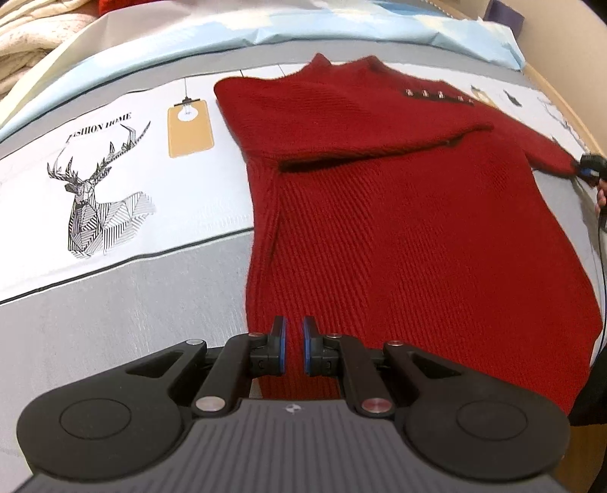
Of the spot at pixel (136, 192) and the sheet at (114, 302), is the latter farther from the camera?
no
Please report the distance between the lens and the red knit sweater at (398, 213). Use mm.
about 264 millimetres
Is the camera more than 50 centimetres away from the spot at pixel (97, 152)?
no
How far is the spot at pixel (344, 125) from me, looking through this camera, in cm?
about 31.6 centimetres
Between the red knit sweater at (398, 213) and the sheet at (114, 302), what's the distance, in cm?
about 29.3 centimetres
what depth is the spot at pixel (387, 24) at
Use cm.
about 53.6 centimetres
